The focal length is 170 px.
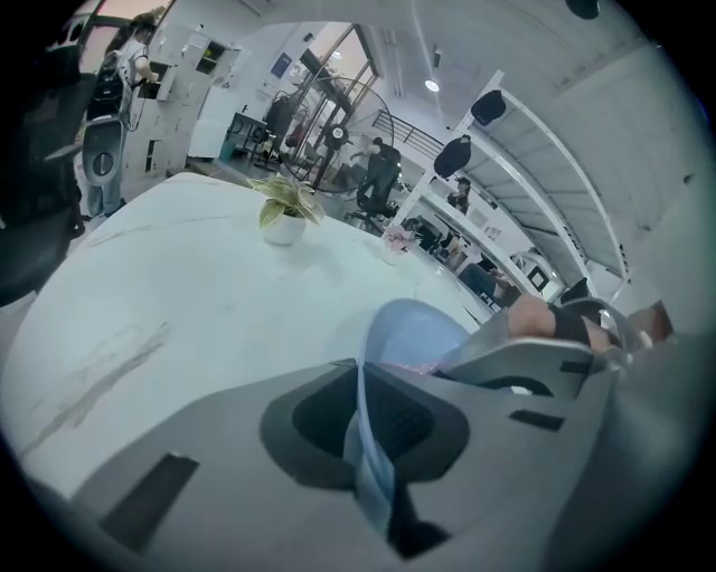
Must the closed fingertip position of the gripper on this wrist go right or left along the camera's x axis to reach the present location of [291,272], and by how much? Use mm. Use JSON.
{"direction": "left", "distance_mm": 80}

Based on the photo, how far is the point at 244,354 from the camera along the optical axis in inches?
3.65

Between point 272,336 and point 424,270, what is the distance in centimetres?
49.3

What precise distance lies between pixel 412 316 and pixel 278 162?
4.164 m

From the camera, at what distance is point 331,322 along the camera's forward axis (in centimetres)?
15.7

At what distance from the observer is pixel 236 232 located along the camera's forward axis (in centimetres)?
17.5

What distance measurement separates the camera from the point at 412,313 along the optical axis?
0.187 meters

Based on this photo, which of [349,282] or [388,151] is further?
[388,151]

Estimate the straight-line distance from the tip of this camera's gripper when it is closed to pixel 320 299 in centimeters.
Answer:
8.5

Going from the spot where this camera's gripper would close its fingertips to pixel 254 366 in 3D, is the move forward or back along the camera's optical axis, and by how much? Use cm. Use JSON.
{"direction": "back", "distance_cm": 1.9}

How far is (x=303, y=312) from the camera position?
0.487 ft

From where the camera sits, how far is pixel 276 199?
159 millimetres

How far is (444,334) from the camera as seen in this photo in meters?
0.194

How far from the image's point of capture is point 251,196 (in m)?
0.266

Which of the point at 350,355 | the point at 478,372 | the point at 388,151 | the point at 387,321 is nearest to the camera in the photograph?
the point at 478,372

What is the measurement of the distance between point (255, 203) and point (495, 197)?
177.4cm

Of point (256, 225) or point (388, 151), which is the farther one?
point (388, 151)

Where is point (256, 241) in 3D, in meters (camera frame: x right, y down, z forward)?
(-0.121, -0.050, 0.184)

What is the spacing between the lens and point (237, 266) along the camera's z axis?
0.142 m

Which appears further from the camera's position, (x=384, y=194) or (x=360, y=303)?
(x=384, y=194)

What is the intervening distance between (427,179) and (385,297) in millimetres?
892

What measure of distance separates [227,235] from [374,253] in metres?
0.287

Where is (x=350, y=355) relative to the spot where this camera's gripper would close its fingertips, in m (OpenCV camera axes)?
(-0.013, 0.010, 0.029)

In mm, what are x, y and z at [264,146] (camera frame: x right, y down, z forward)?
(-1829, -2716, 2572)

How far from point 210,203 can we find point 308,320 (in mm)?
225

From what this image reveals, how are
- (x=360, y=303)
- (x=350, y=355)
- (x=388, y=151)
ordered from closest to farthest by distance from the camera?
(x=350, y=355) < (x=360, y=303) < (x=388, y=151)

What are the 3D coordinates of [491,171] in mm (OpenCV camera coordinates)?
(888, -733, 810)
